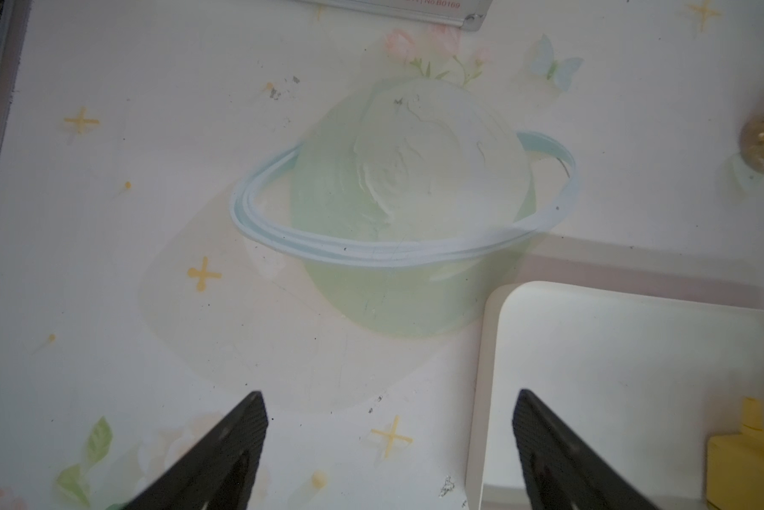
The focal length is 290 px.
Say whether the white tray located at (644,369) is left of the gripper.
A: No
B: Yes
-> A
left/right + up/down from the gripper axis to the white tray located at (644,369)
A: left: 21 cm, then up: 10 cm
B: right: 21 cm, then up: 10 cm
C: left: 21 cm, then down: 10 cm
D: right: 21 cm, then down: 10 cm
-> D
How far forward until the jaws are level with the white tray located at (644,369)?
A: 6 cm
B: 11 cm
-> B
